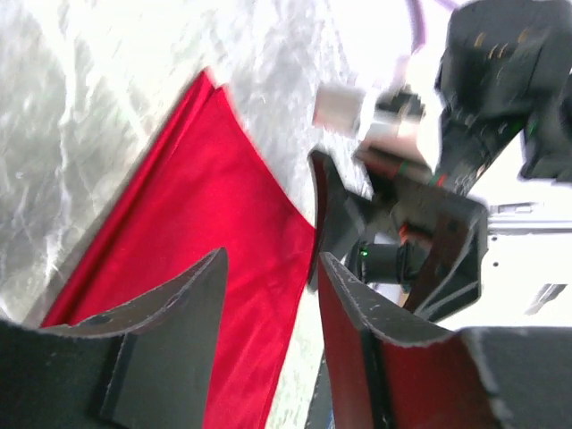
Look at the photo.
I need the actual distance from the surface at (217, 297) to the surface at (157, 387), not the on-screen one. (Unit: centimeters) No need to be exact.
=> 6 centimeters
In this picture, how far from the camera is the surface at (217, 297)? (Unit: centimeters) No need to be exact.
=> 13 centimeters
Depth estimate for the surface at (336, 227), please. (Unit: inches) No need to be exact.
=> 11 inches
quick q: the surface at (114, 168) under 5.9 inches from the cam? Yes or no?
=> No
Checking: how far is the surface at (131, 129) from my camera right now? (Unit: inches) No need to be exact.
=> 8 inches
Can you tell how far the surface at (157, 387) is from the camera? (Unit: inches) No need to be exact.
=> 3 inches
